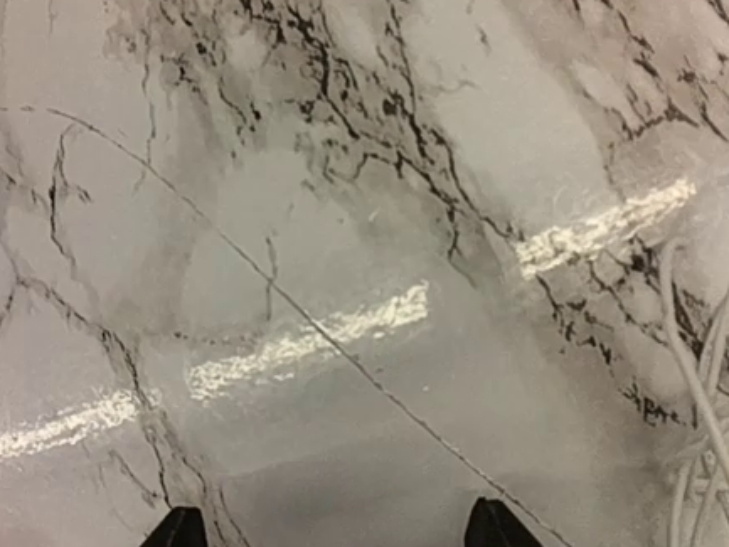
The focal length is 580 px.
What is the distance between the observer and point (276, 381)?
0.363ft

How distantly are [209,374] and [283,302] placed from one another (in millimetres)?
22

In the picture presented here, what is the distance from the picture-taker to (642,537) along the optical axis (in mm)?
96

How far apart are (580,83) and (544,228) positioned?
0.029 metres

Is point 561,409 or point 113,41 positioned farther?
point 113,41

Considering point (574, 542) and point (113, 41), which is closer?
point (574, 542)

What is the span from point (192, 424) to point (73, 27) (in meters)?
0.101

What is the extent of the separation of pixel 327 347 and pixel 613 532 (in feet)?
0.219

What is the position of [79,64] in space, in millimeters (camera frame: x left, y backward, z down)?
(69, -123, -50)

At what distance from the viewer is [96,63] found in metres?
0.122

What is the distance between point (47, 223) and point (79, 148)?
0.019 metres

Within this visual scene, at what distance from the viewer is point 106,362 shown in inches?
4.65

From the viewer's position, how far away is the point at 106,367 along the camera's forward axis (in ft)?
0.387

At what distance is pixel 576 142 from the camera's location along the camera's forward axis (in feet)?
0.335

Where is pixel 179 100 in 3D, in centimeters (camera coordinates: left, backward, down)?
(4.0, -11.7, -3.7)

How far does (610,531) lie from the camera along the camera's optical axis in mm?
98

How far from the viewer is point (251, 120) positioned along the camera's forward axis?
0.374ft

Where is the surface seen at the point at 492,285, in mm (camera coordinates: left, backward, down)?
(-23, -104, 2)

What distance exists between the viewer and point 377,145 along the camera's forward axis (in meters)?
0.109
